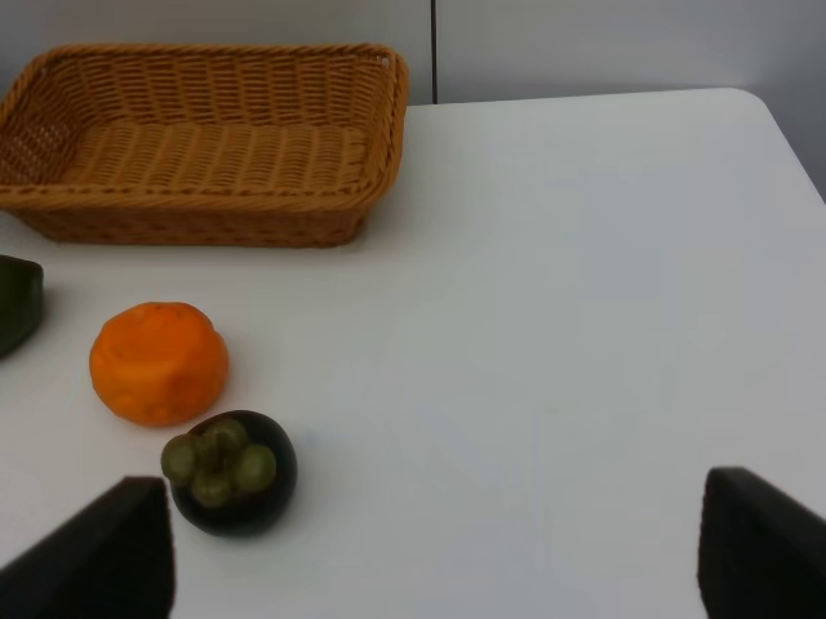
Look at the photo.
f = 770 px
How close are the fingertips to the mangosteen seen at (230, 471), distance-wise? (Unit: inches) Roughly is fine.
11 inches
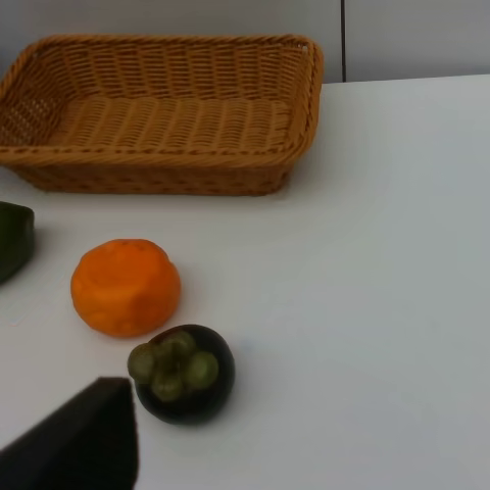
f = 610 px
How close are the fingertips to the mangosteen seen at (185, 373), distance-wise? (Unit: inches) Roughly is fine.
11 inches
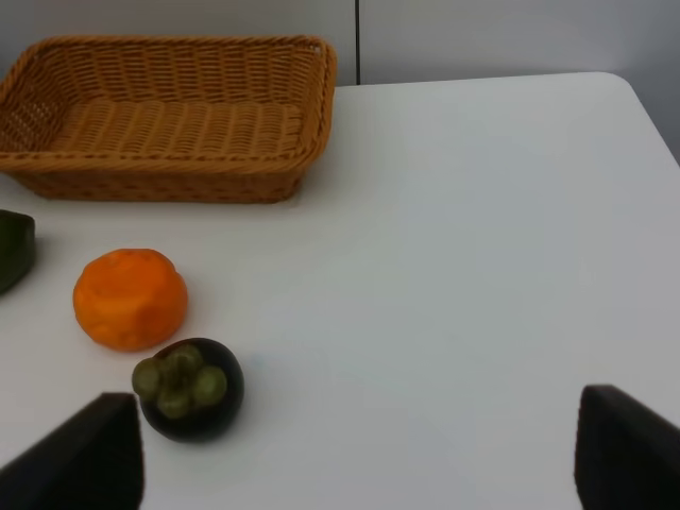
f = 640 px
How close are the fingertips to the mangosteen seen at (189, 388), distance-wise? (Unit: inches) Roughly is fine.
11 inches
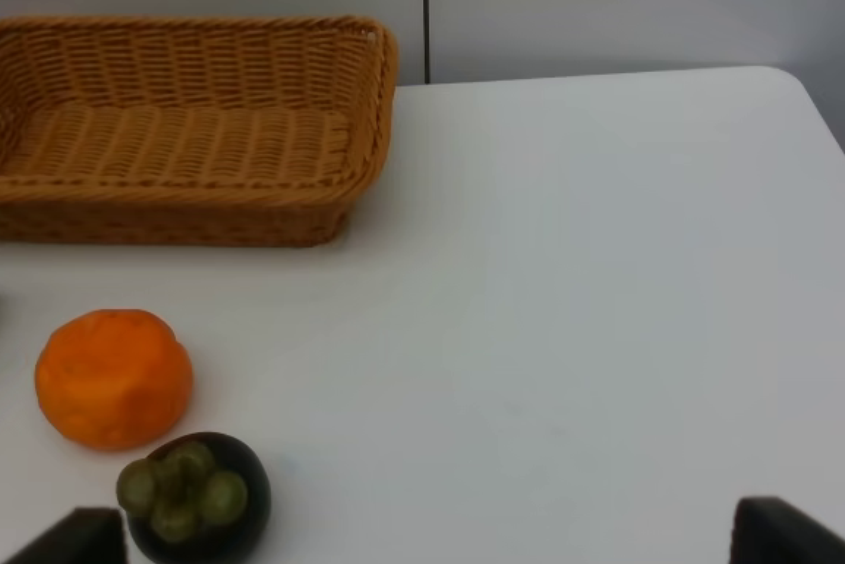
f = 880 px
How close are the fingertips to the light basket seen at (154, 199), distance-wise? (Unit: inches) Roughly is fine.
16 inches
